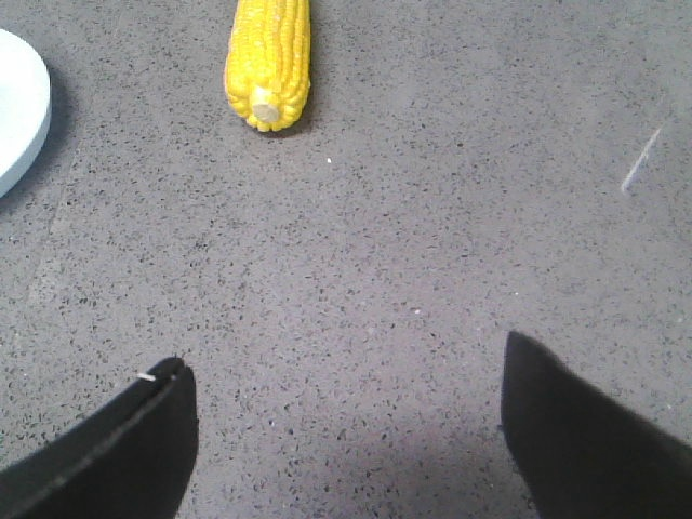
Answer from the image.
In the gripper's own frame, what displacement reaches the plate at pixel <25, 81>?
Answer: left: 20.7 centimeters, up: 4.9 centimeters, forward: 25.8 centimeters
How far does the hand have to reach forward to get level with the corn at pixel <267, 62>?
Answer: approx. 22.6 centimeters
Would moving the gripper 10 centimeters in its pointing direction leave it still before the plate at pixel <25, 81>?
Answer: yep
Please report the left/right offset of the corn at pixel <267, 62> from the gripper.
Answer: left: 4.8 centimeters
